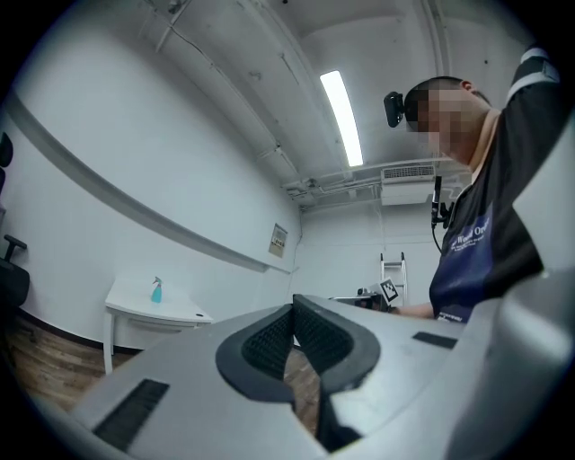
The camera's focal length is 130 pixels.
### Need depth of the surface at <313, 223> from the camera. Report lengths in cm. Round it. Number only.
307

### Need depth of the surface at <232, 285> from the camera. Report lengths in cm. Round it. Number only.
167

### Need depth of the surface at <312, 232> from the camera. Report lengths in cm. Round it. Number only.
297

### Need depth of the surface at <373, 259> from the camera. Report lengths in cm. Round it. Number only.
210

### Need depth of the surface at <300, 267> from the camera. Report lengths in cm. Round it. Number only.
268

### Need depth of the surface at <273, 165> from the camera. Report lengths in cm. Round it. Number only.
227

